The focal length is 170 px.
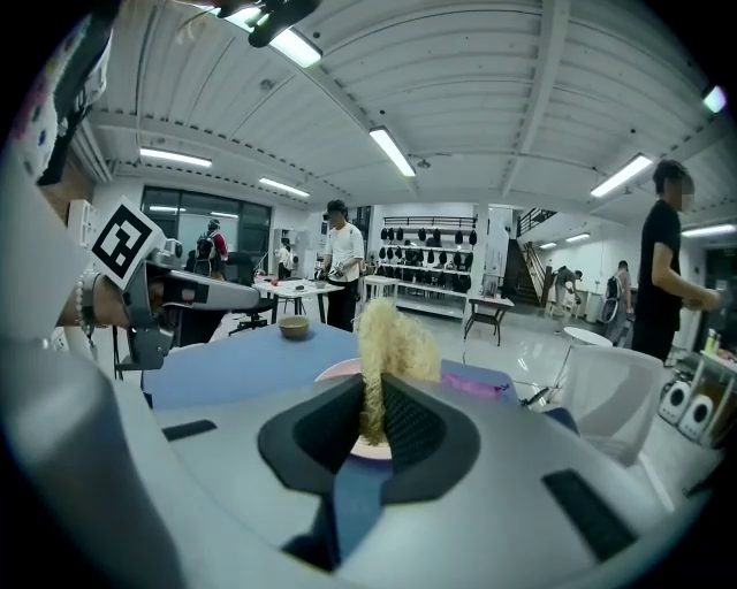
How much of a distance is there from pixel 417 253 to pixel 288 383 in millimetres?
3397

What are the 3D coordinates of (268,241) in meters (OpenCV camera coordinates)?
(-3.234, -1.466, 4.759)

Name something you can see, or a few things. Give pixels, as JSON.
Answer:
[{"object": "sponge", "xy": [392, 344]}, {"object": "plate", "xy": [337, 372]}]

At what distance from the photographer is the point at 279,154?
2.394 metres

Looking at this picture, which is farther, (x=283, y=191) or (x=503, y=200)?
(x=283, y=191)

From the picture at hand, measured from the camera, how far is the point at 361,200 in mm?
4523

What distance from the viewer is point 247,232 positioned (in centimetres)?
426.3

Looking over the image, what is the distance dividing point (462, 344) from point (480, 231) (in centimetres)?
222.8

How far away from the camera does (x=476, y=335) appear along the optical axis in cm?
256.1

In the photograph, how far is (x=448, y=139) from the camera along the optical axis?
184.5 centimetres

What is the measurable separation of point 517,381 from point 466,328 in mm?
1304

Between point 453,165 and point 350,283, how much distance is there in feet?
8.807

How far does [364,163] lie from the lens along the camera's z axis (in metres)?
2.809

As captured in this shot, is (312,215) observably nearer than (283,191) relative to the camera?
No

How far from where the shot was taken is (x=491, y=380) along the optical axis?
14.68 inches

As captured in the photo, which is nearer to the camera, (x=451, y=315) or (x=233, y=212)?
(x=451, y=315)

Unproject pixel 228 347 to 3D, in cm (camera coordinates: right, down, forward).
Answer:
(-42.2, 17.3, 40.2)

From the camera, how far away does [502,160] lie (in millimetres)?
1930
